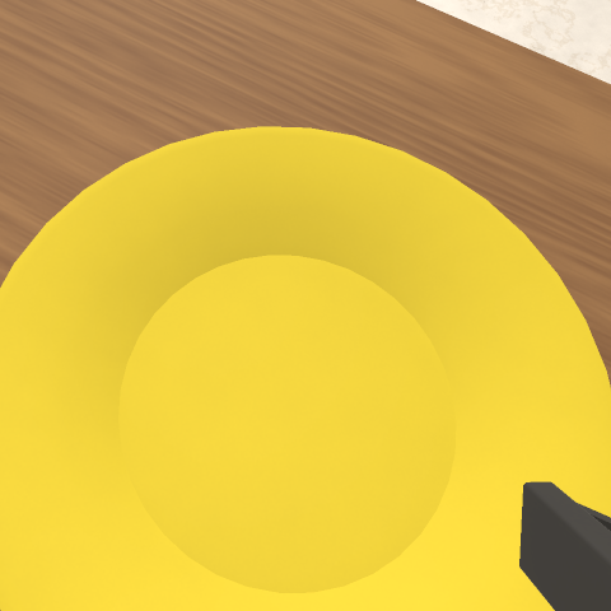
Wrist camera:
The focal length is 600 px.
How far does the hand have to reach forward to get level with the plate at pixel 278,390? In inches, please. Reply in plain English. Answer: The forward distance from the fingertips along the approach axis to the plate is 2.4 inches.
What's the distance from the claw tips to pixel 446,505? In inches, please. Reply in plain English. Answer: Pixel 446,505 is located 2.8 inches from the end effector's fingertips.
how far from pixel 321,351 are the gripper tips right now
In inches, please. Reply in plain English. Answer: Measured from the fingertips, pixel 321,351 is 2.8 inches away.
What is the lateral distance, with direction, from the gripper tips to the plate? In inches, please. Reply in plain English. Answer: The side-to-side move that centers the gripper on the plate is 0.4 inches right.
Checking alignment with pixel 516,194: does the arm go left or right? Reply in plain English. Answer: For alignment with pixel 516,194, the direction of travel is right.
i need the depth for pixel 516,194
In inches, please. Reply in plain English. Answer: The depth of pixel 516,194 is 7.4 inches.
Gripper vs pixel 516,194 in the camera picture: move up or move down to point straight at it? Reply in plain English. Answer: For pointing at pixel 516,194, the required shift in the wrist image is up.
